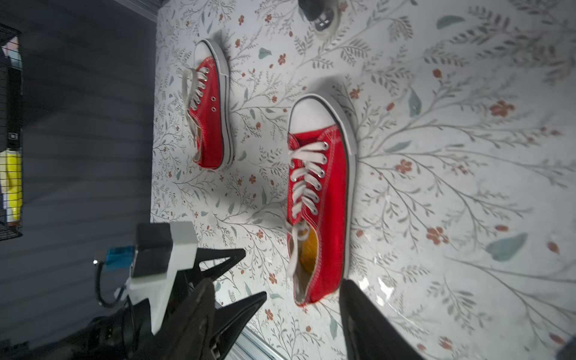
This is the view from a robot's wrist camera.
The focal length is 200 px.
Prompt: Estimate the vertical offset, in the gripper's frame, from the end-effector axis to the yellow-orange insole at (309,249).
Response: It's 4 inches down.

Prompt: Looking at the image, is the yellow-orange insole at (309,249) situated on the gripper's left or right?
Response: Going by the photo, right.

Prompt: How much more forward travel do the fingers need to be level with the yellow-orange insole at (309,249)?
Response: 5 inches more.

